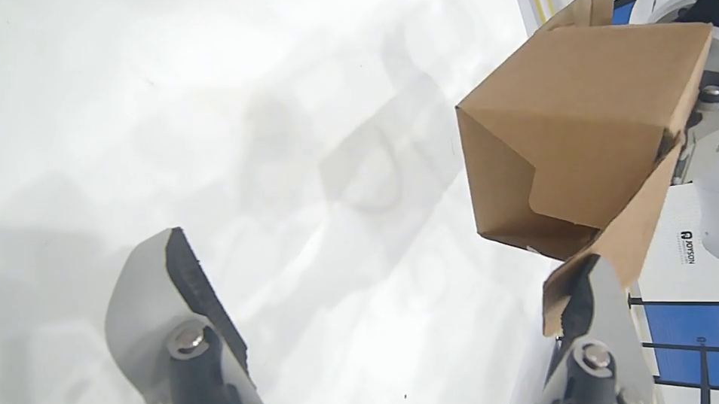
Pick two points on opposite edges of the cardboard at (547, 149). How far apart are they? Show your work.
Real span ≈ 8.0 cm
Edge pixels: (458, 121), (666, 187)
Span in pixels = √((666 - 458)² + (187 - 121)²) = 218 px
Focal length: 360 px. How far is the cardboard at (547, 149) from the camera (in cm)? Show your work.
Distance from the camera = focal length · real span / span in pixels = 360 · 8.0 / 218 = 13.2 cm
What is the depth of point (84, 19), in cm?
14.3
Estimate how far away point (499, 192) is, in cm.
16.8
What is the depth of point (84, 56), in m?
0.142
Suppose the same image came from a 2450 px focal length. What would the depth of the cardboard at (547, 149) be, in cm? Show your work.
Distance from the camera = focal length · real span / span in pixels = 2450 · 8.0 / 218 = 89.9 cm
